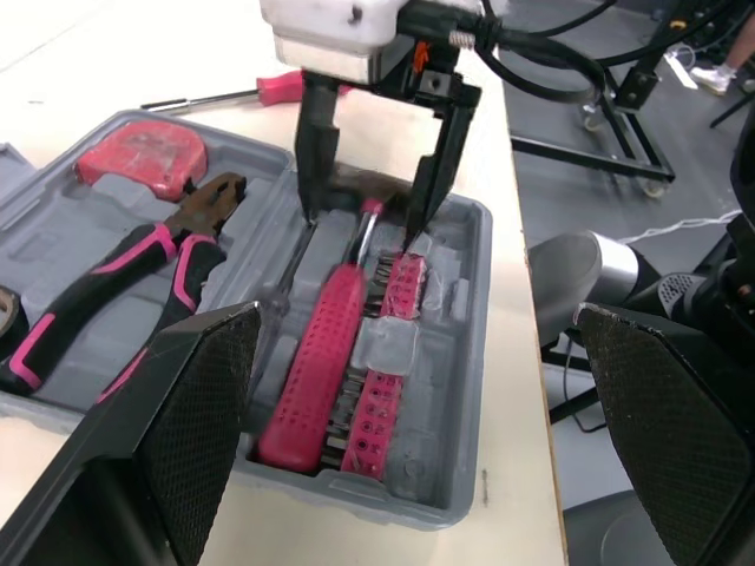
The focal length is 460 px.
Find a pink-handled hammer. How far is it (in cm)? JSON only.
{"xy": [315, 383], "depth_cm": 18.6}
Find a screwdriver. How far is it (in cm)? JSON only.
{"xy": [280, 86], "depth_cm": 35.4}
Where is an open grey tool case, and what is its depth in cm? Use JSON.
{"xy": [461, 388], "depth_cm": 20.7}
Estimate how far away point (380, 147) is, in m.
0.35
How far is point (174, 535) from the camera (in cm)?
6.2
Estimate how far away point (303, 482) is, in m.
0.17
